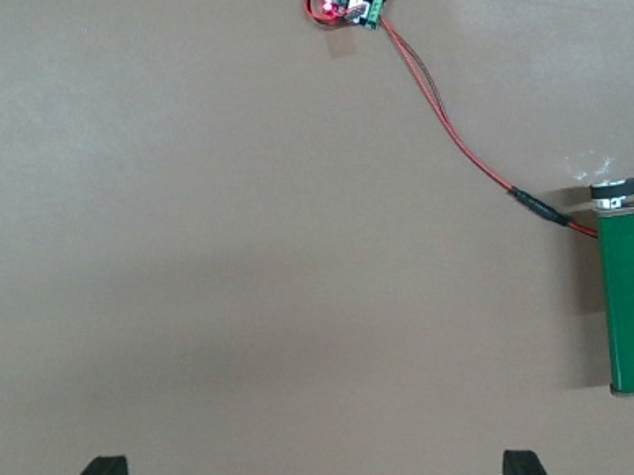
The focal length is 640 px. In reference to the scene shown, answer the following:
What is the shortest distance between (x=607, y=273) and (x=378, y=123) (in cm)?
23.3

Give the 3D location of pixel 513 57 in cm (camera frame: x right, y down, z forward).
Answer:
(17.2, -15.7, 53.9)

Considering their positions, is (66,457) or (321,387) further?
(66,457)

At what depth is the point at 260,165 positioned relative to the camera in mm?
586

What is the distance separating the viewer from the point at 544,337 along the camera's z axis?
0.577m

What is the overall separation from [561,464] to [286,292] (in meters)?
0.311

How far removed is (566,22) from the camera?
20.79 inches

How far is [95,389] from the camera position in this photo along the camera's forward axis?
2.123 ft

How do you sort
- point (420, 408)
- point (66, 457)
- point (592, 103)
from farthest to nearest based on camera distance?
point (66, 457) > point (420, 408) > point (592, 103)

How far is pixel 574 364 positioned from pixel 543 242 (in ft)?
0.397

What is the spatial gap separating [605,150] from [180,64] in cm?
38.8

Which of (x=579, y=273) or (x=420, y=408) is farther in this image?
(x=420, y=408)

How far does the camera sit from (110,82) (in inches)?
23.31

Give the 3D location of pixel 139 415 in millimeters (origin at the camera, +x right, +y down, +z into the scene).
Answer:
(-176, 178, 646)

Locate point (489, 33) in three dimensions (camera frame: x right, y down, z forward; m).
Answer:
(0.150, -0.178, 0.539)

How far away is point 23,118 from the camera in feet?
1.999

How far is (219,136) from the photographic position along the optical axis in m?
0.587

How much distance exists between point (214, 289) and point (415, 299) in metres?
0.191

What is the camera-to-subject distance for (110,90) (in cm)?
59.3

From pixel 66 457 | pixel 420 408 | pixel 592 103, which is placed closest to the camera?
pixel 592 103

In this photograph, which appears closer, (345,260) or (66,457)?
(345,260)

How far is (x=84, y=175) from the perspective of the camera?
0.611 metres

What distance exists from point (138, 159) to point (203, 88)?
91mm
